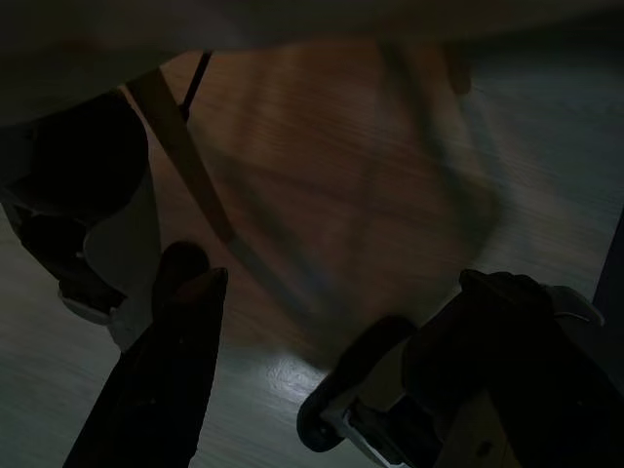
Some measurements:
In this picture, how far from the camera is the spot at [259, 175]? Roughly is fine.
534 mm
Is distance camera to the spot at [265, 373] smaller than 1000 mm?
Yes
In this picture, how far from the camera is the spot at [256, 161]? Roughly is fine.
536 mm
Is the spot at [416, 170] nearer to the point the photo was taken from than the spot at [66, 214]?
No
What is the depth value of the spot at [385, 228]? Roughly is fine.
520 mm
From the camera, how far is the spot at [237, 275]? Roughly is fine.
533 mm
The spot at [66, 214] to the spot at [259, 175], how far? Roughly is fine.
348 mm
